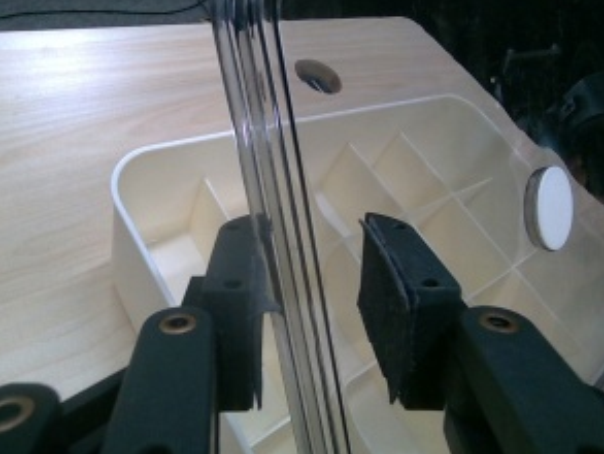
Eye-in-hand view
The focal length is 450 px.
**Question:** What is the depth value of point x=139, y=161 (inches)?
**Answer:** 7.8 inches.

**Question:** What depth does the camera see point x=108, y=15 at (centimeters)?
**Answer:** 135.3 centimeters.

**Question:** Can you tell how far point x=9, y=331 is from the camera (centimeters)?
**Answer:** 20.3 centimeters.

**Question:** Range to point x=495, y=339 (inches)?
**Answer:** 2.7 inches.

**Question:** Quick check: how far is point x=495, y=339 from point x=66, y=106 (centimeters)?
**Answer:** 30.6 centimeters.

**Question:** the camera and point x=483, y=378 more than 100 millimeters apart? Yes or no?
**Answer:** No.

